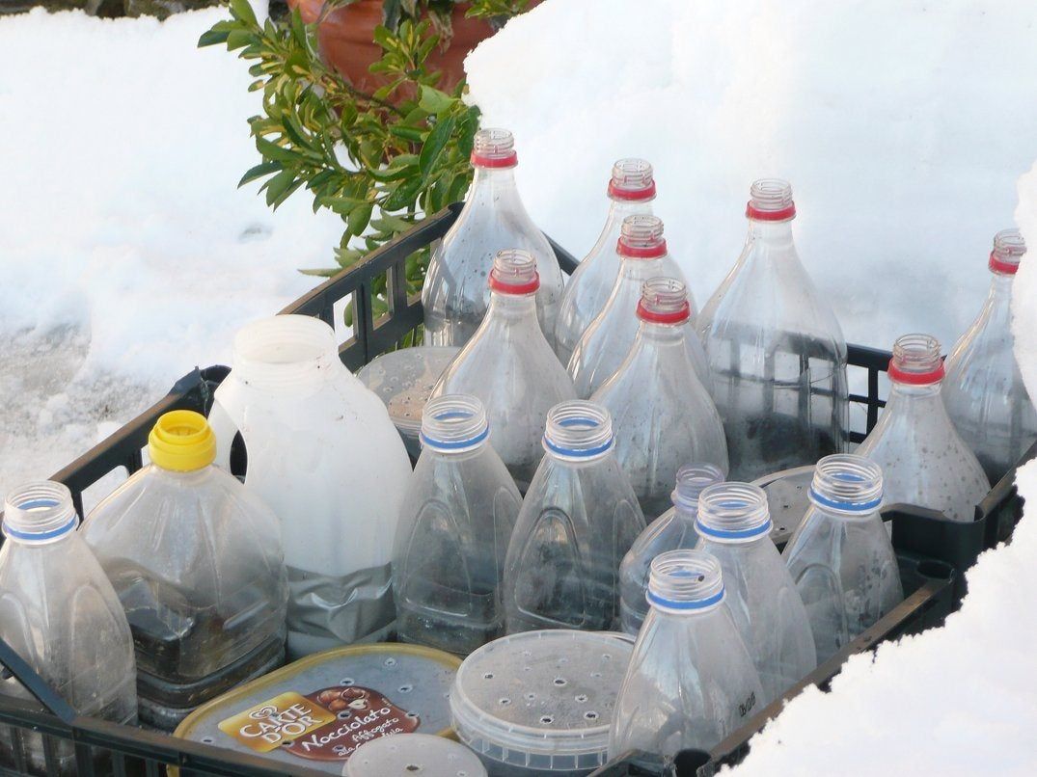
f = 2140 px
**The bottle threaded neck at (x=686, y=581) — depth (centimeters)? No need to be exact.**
In camera coordinates, the bottle threaded neck at (x=686, y=581) has a depth of 121cm.

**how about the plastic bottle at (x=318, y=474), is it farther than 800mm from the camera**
yes

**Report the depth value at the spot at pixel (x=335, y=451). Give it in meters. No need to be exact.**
The spot at pixel (x=335, y=451) has a depth from the camera of 1.44m.

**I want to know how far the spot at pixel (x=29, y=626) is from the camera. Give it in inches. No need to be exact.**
The estimated depth of the spot at pixel (x=29, y=626) from the camera is 52in.

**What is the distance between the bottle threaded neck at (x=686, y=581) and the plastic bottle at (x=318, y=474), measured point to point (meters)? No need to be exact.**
The actual distance between the bottle threaded neck at (x=686, y=581) and the plastic bottle at (x=318, y=474) is close to 0.32m.

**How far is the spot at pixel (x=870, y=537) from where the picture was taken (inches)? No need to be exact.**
The camera is separated from the spot at pixel (x=870, y=537) by 53in.

